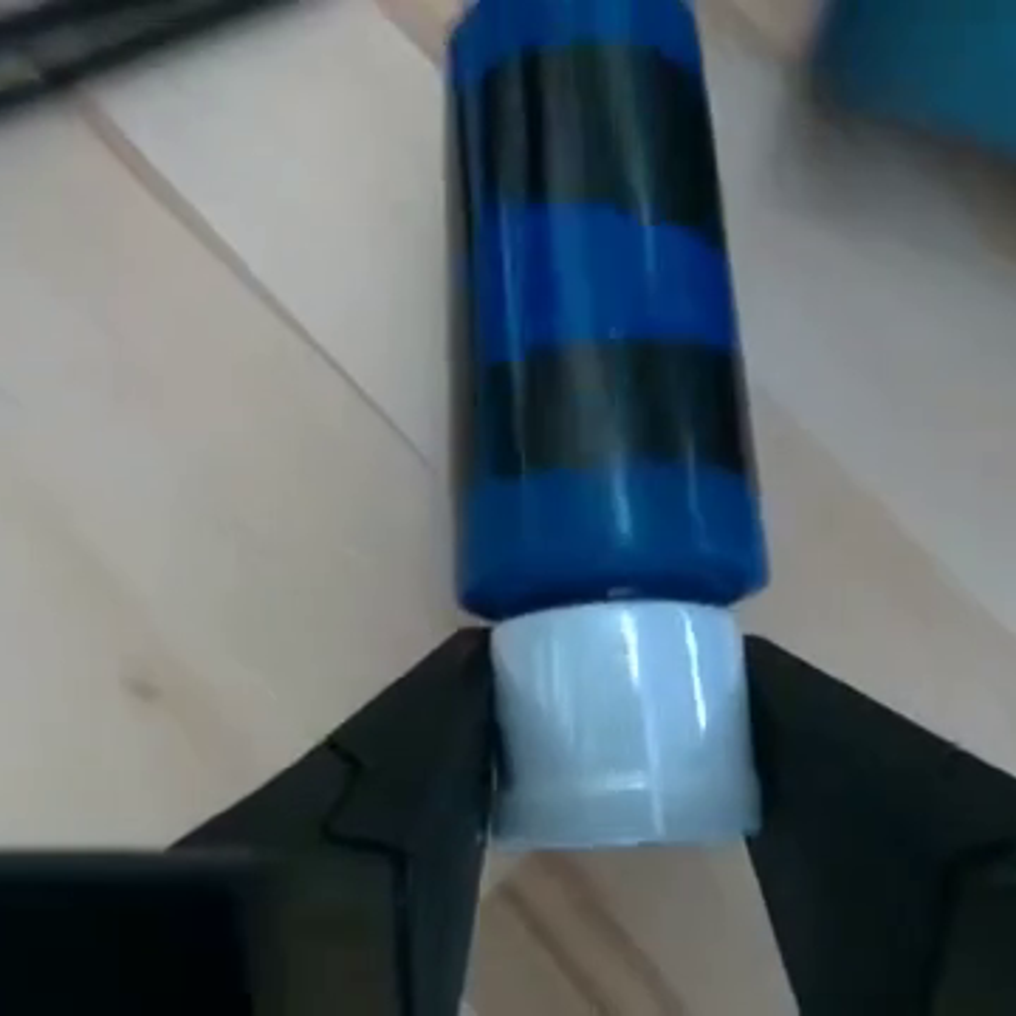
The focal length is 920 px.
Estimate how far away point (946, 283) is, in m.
0.138
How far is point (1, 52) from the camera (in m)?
0.142
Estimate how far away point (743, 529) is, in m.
0.096
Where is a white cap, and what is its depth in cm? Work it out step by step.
Location: (627, 771)
Edge pixels: (501, 729), (747, 718)
Size in the image = √((747 - 501)² + (729 - 718)²) = 246 px
Actual size ≈ 2.5 cm
Depth = focal length · actual size / size in the image = 920 · 2.5 / 246 = 9.3 cm
